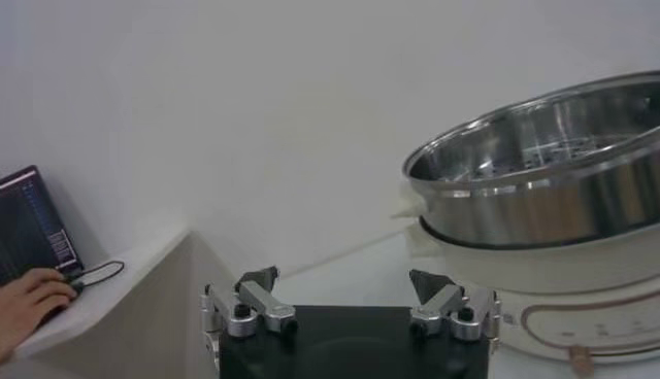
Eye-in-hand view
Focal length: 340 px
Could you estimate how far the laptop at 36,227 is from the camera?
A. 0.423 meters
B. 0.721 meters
B
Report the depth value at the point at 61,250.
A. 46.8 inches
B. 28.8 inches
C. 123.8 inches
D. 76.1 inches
B
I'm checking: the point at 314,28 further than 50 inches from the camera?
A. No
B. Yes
A
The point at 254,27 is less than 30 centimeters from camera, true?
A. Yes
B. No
B
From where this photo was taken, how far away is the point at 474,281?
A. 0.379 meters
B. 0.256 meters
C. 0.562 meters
A
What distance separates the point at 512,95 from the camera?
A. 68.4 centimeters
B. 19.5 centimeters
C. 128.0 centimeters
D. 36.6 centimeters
A
